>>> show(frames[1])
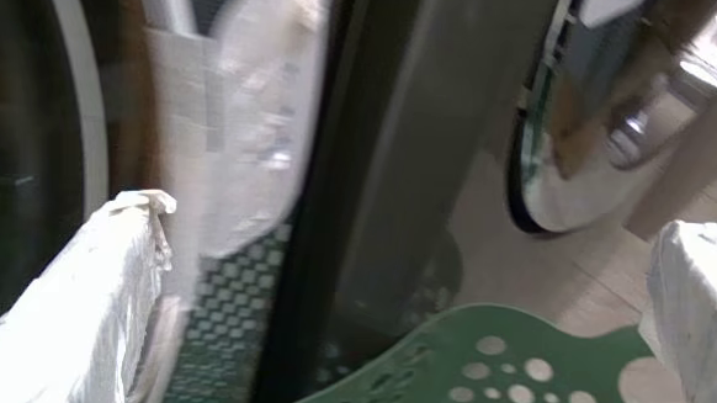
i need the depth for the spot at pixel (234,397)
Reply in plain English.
It's about 46.5 cm away.
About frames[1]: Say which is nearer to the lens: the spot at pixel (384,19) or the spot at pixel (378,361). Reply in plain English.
The spot at pixel (384,19), by the look of it.
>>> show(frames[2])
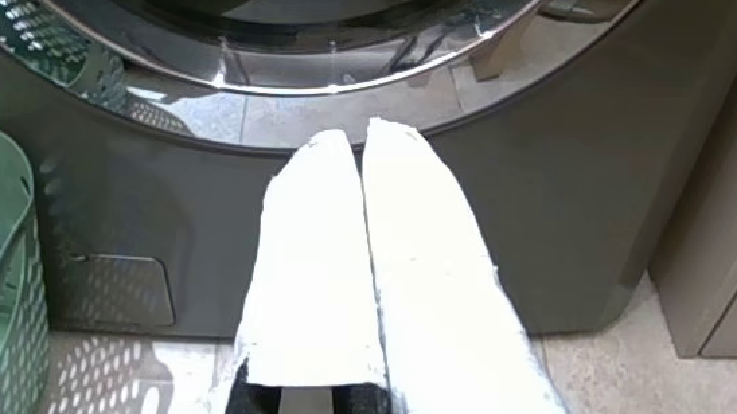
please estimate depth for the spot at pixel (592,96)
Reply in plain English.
Close to 65.2 cm.
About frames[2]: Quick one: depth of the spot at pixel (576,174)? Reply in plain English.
Depth: 71.8 cm.
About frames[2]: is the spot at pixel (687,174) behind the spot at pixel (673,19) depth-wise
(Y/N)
Y
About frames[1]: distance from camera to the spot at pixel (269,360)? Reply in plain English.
Its depth is about 49.0 cm.
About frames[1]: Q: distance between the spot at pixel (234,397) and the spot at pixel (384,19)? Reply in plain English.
About 23.7 cm apart.
